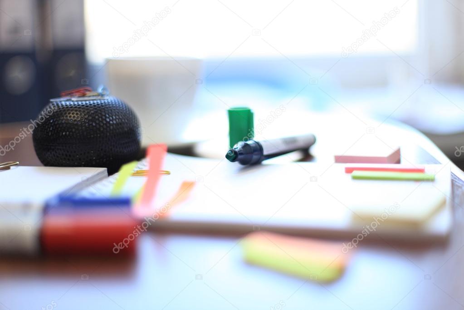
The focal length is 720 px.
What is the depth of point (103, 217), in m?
0.426
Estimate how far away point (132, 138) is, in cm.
55.6
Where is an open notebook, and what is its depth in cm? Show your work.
Pixel: (293, 201)
Edge pixels: (81, 192), (449, 209)
Size in pixels = sqrt((449 - 81)^2 + (209 - 192)^2) = 368 px
Real size: about 22.5 cm
Distance from the camera = focal length * real size / size in pixels = 720 * 22.5 / 368 = 44.0 cm
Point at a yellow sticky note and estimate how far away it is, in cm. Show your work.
Pixel: (296, 255)
Edge pixels: (242, 245), (345, 265)
Size in pixels = sqrt((345 - 242)^2 + (265 - 245)^2) = 105 px
Real size: about 5.7 cm
Distance from the camera = focal length * real size / size in pixels = 720 * 5.7 / 105 = 39.1 cm
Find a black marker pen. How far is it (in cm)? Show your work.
Pixel: (267, 148)
Edge pixels: (225, 157), (315, 140)
Size in pixels = sqrt((315 - 225)^2 + (157 - 140)^2) = 92 px
Real size: about 6.9 cm
Distance from the camera = focal length * real size / size in pixels = 720 * 6.9 / 92 = 54.0 cm
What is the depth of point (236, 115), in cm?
60.8
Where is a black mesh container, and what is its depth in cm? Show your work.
Pixel: (87, 133)
Edge pixels: (32, 133), (139, 133)
Size in pixels = 139 - 32 = 107 px
Real size: about 7.8 cm
Distance from the camera = focal length * real size / size in pixels = 720 * 7.8 / 107 = 52.5 cm
